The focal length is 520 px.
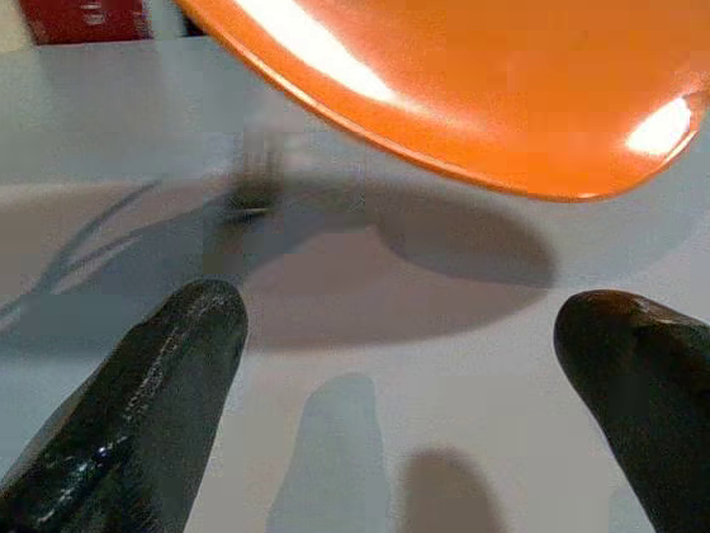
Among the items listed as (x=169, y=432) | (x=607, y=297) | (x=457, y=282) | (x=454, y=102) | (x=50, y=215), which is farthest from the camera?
(x=50, y=215)

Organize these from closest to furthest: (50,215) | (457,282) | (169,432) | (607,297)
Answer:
(169,432), (607,297), (457,282), (50,215)

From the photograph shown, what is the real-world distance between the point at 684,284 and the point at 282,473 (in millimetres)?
151

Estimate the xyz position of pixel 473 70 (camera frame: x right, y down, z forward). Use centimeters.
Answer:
(3.5, -5.8, 15.1)

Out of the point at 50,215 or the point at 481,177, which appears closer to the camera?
the point at 481,177

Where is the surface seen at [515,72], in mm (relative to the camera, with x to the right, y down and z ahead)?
(49, -59, 156)

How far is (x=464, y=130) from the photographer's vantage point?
0.475ft

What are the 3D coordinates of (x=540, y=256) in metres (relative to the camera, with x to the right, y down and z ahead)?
(0.072, -0.004, 0.198)

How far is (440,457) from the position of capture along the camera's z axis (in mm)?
126

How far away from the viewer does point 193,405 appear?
0.252 ft

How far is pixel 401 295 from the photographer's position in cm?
18.3

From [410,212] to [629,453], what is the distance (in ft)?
0.529

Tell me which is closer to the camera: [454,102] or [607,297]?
[607,297]

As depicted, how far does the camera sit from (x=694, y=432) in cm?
6.7

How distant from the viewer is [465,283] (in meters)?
0.186

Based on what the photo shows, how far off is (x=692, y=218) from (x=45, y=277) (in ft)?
0.886

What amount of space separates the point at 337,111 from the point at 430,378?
0.257 ft

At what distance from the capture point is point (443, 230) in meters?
0.218

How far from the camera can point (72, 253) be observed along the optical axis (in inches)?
8.64

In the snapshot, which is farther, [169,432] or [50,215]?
[50,215]

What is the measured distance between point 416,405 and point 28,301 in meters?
0.149

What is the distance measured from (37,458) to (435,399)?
0.339 feet

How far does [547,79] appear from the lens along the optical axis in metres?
0.159
